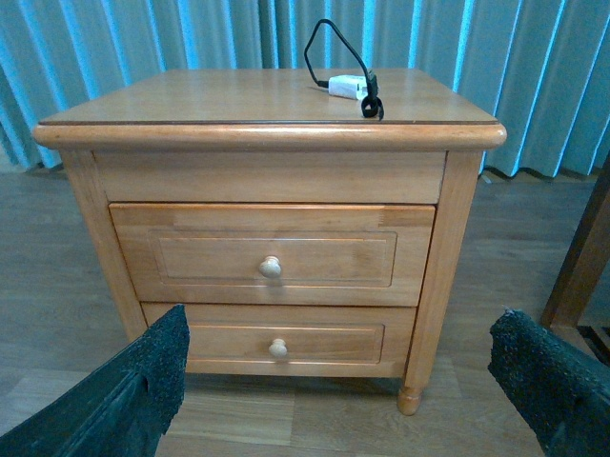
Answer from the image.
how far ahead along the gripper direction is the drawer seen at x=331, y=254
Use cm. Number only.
30.3
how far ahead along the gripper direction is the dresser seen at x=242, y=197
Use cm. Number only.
31.0
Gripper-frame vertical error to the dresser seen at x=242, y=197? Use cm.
10.7 down
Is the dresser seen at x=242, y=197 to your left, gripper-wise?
yep
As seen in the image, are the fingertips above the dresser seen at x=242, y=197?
nope
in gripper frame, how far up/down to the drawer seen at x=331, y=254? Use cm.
17.9 down
